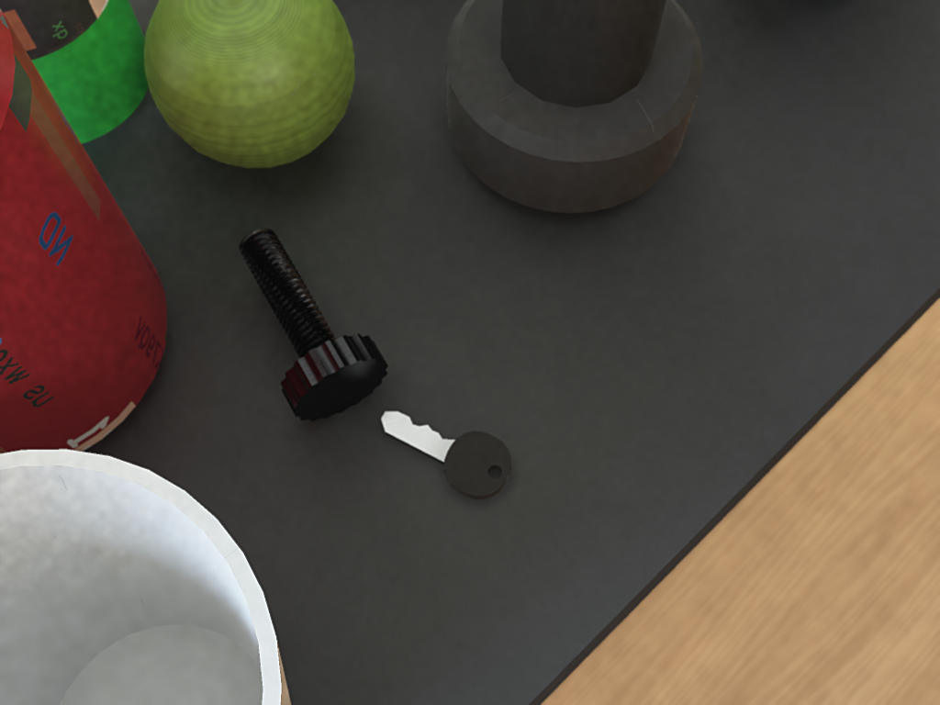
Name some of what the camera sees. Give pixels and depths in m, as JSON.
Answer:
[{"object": "key", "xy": [456, 455], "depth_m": 0.272}]

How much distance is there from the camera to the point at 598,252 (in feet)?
0.995

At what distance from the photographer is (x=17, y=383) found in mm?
228

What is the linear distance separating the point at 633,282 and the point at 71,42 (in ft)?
0.594

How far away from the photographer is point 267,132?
0.920ft

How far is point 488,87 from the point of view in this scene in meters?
0.286

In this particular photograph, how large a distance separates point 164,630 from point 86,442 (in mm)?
56

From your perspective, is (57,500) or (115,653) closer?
(57,500)

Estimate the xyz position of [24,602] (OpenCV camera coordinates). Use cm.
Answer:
(-9.8, 5.5, 21.4)

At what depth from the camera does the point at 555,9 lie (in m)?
0.251

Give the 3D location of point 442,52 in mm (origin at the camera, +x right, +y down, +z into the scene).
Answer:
(-10, -103, 336)

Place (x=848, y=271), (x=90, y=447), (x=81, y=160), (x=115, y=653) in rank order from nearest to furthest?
(x=81, y=160)
(x=115, y=653)
(x=90, y=447)
(x=848, y=271)

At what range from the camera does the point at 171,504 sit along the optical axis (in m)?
0.172

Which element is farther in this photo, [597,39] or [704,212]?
[704,212]

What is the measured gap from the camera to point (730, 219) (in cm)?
30.8

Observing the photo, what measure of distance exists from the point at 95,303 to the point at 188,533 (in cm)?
8.0

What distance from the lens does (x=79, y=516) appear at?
19.3 cm

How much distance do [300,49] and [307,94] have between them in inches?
0.49
